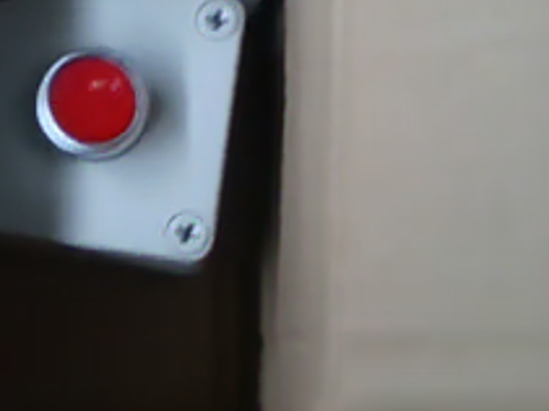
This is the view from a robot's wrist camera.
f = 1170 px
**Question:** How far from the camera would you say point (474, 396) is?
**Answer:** Approximately 24.3 cm.

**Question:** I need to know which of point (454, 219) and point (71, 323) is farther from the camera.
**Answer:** I'd go with point (71, 323).

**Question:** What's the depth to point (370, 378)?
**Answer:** Point (370, 378) sits about 25.3 cm away.

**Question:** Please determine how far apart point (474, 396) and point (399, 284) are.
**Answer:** That's roughly 2.7 cm.

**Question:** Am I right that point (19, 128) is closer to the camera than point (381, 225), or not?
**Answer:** No

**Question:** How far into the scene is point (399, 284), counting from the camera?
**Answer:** Estimated at 25.2 cm.

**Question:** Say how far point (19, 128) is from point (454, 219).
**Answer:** About 11.8 cm.

